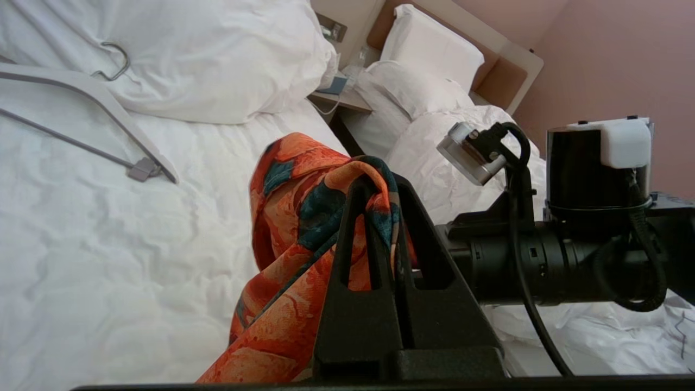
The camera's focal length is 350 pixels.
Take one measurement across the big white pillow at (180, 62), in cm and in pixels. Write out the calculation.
Actual size ≈ 82.5 cm
Opposite edges: (12, 62), (337, 62)
Size in pixels = 337 - 12 = 325 px
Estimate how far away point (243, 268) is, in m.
0.571
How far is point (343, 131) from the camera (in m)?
1.851
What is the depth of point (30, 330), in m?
0.377
